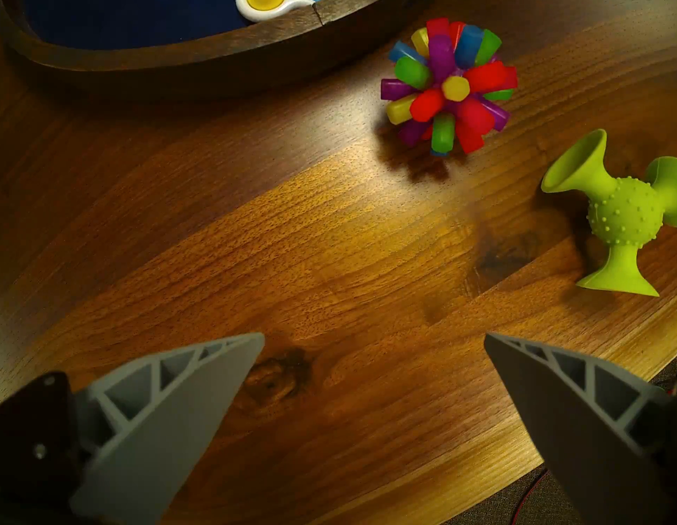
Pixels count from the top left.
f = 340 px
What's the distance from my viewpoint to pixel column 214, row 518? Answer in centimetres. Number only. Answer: 21.4
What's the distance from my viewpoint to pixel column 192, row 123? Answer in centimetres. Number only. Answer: 21.4
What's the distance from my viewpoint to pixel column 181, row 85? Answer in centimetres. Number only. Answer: 18.7
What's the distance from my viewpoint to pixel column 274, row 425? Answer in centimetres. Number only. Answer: 21.4
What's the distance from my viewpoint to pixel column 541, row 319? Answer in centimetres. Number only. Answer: 21.2
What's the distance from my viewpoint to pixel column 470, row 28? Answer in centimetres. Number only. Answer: 14.5
